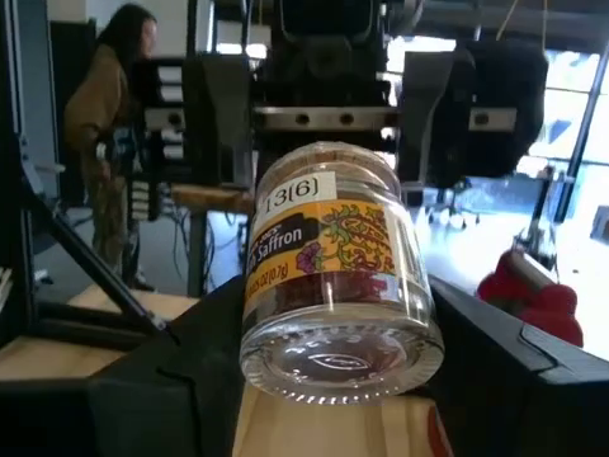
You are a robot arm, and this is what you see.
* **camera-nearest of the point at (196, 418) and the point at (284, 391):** the point at (196, 418)
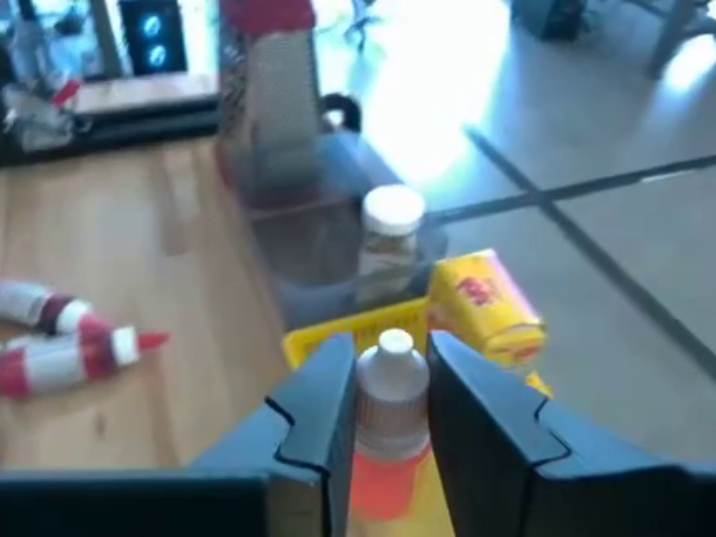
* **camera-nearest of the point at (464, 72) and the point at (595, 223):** the point at (595, 223)
